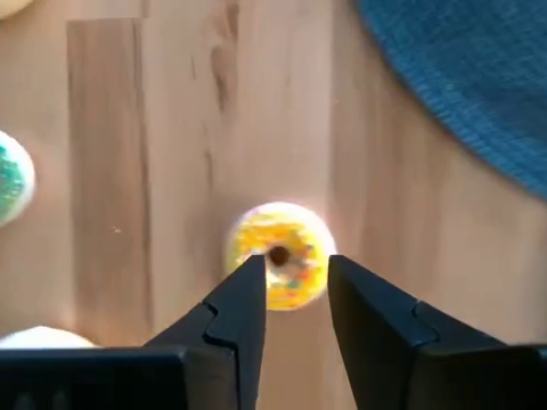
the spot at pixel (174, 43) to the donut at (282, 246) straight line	4in
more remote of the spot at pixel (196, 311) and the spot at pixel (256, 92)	the spot at pixel (256, 92)
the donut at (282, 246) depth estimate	7in
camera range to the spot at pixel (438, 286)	7in
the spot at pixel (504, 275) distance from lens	7in
